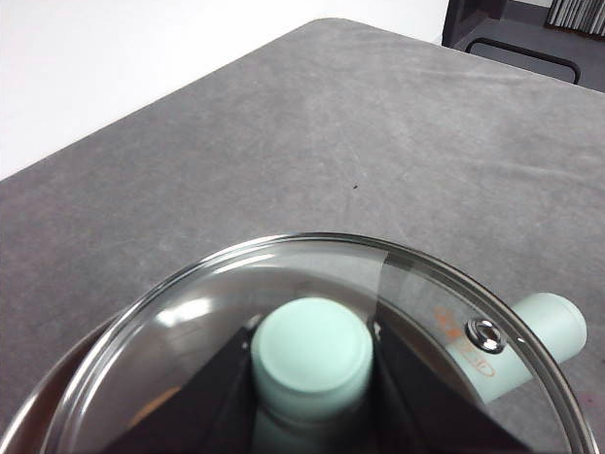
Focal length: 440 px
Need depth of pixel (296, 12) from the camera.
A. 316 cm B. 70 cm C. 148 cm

B

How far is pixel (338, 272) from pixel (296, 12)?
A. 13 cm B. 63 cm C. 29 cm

B

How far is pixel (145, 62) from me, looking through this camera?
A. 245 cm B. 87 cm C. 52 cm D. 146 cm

C

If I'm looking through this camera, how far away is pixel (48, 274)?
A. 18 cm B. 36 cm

B

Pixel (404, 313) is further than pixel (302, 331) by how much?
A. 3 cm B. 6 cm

B

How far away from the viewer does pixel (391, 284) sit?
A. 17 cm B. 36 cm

A

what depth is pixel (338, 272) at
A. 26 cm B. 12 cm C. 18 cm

C

